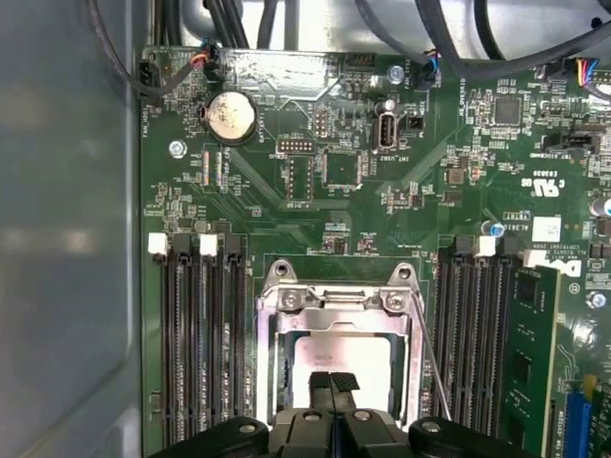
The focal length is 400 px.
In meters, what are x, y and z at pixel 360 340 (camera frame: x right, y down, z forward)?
(0.025, 0.050, 0.176)

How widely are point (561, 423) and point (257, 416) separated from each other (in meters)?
0.15

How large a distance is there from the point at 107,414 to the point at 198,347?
4.3 cm

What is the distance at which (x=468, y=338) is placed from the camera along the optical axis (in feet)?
0.60

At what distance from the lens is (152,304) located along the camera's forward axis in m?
0.18

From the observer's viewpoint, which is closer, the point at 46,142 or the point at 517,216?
the point at 46,142

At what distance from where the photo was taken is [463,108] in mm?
180

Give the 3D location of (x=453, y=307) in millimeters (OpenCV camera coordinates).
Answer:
(69, 37, 182)

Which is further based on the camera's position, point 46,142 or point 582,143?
point 582,143

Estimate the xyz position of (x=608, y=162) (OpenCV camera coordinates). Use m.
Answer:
(0.142, -0.031, 0.183)

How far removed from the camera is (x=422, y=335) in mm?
182

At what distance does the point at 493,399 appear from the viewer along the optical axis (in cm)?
18.5

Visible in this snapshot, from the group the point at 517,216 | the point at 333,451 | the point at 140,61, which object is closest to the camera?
the point at 333,451

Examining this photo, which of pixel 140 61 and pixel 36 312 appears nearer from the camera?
pixel 36 312

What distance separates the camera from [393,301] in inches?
6.98

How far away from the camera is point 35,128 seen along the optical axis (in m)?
0.11

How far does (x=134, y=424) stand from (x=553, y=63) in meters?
0.25

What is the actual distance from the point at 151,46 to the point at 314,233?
109 mm

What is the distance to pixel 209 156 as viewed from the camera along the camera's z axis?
0.579 feet

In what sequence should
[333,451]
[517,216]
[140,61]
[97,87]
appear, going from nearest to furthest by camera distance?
[333,451]
[97,87]
[140,61]
[517,216]

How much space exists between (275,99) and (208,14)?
0.05 m

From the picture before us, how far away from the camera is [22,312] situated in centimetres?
10.4

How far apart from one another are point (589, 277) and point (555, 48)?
10.6 centimetres
